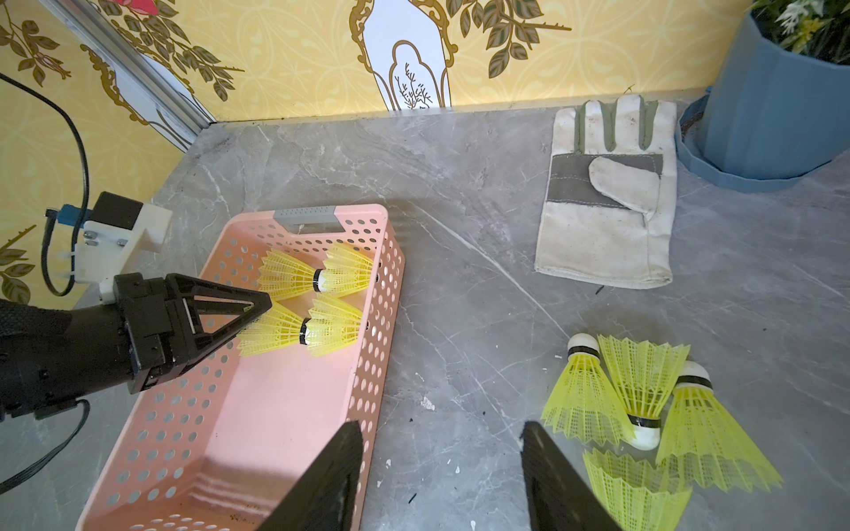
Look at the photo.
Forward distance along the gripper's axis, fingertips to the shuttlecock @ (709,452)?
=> 6.2 cm
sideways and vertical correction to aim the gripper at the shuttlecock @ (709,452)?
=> 17.7 cm right, 9.9 cm down
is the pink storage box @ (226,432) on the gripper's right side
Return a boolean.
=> False
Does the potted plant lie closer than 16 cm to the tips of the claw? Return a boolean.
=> False
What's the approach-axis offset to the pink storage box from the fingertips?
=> 15.3 cm
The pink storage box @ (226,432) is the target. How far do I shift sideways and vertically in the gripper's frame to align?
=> 23.1 cm left, 20.9 cm down
